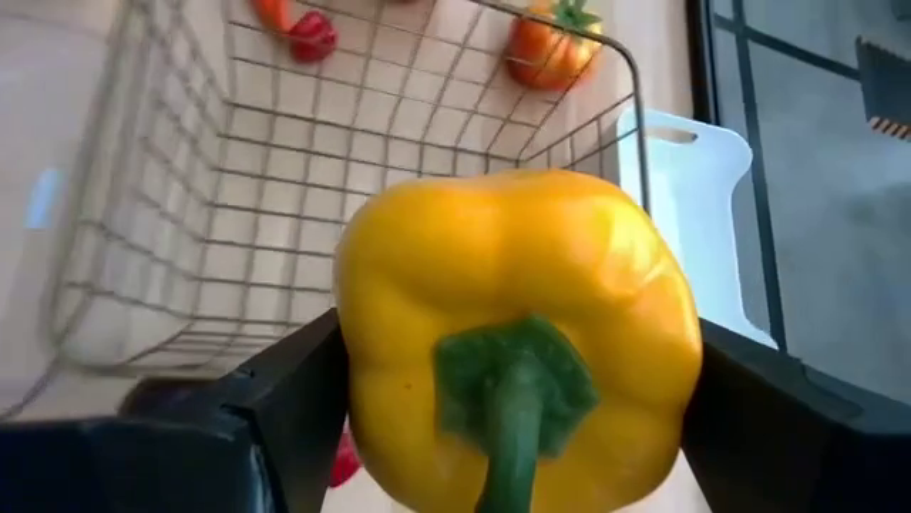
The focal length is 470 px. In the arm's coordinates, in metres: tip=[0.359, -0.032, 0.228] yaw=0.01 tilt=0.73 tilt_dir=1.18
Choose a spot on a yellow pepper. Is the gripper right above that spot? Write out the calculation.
Yellow pepper: pixel (517, 311)
Going straight down, the gripper lands at: (501, 337)
Gap right in the picture ≈ -0.010 m (measured in the arm's xy plane; from this camera angle, the point appears right of the landing spot)
Gap up in the picture ≈ 0.000 m
Picture right, in the arm's axes = (cos(yaw), sin(yaw)) = (cos(0.01), sin(0.01)) = (1.000, 0.010)
Picture up, in the arm's axes = (-sin(yaw), cos(yaw)) = (-0.010, 1.000)
Move = gap right × picture right + gap up × picture up = -0.010 × (1.000, 0.010) + 0.000 × (-0.010, 1.000) = (-0.010, 0.000) m
Target = tip + move = (0.359, -0.032) + (-0.010, 0.000) = (0.349, -0.032) m
Distance to move = √((-0.010)² + 0.000²) = 0.010 m
Lined up (within 0.02 m)? 0.010 < 0.02, so yes
